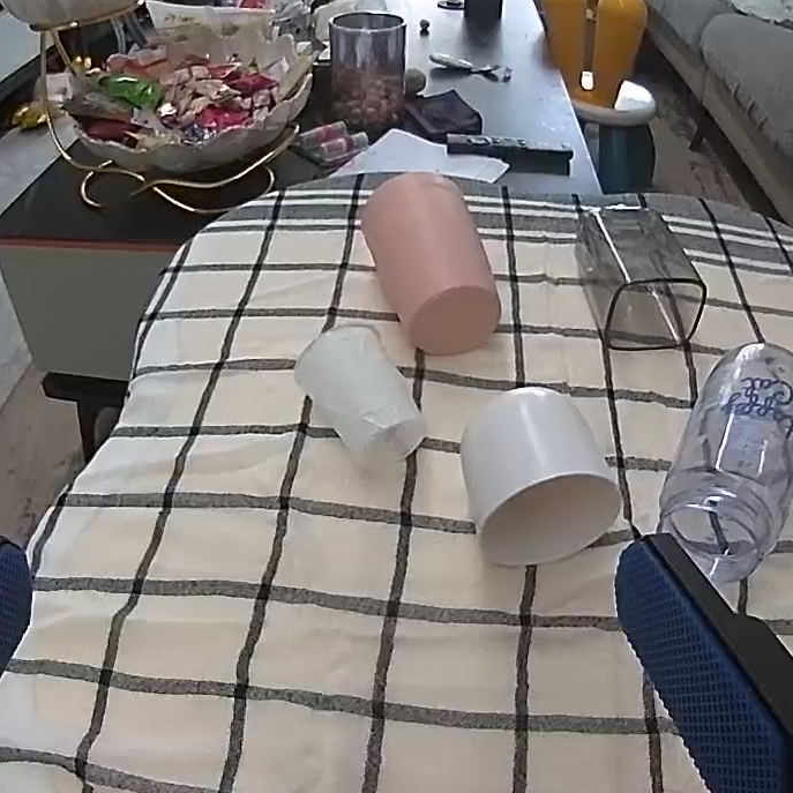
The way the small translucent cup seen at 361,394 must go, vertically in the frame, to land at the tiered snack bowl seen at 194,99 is up.
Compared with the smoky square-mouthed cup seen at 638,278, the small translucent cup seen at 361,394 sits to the left in the photo.
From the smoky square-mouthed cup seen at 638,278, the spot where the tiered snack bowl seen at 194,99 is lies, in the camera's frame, 0.347 meters to the left, 0.229 meters up and 0.329 meters forward.
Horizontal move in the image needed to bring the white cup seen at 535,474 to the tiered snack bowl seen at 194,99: left.
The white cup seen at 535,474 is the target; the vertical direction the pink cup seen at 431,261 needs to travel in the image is down.
